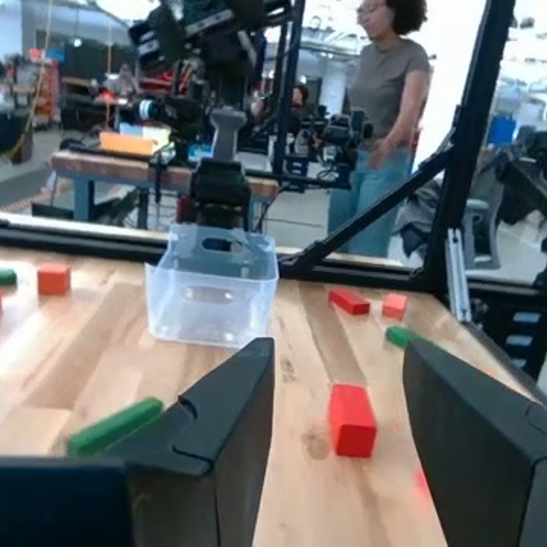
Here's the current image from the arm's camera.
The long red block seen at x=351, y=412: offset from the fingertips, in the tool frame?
2.8 cm to the right, 17.9 cm down and 23.6 cm forward
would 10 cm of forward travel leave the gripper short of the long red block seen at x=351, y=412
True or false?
true
